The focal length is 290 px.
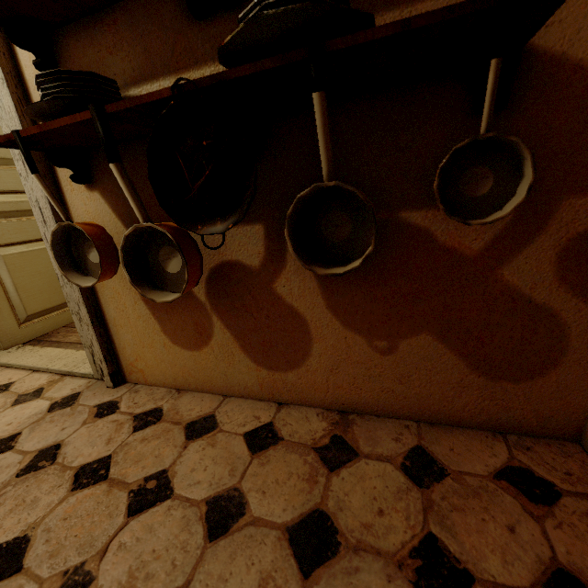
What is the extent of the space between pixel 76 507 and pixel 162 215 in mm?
1043

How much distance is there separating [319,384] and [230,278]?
567mm

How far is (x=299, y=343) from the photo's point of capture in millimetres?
1182

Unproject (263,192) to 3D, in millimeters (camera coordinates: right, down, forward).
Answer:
(-107, -353, 1021)

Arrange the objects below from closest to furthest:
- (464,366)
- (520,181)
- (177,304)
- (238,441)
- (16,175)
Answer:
(520,181), (464,366), (238,441), (177,304), (16,175)

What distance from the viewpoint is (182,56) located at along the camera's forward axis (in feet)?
3.14

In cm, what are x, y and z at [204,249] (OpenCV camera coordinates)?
(-36, -18, 117)

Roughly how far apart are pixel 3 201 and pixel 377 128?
2694 millimetres

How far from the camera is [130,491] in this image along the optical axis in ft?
3.19

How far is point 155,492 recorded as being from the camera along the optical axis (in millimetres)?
960

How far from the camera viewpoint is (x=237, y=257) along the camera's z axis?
1140 millimetres

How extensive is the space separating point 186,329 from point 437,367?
1054 mm

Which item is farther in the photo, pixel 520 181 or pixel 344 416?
pixel 344 416

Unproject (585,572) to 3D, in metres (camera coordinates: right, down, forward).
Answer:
(0.65, 0.62, 0.66)

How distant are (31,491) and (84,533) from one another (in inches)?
13.3

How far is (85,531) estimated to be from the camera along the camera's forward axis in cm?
87

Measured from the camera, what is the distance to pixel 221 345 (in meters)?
1.31

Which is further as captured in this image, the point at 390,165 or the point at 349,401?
the point at 349,401

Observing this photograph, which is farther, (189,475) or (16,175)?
(16,175)

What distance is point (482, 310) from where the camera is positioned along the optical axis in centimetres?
93

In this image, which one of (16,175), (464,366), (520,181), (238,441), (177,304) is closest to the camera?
(520,181)

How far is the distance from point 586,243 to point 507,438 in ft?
2.21

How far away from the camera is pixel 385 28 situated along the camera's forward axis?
55 centimetres
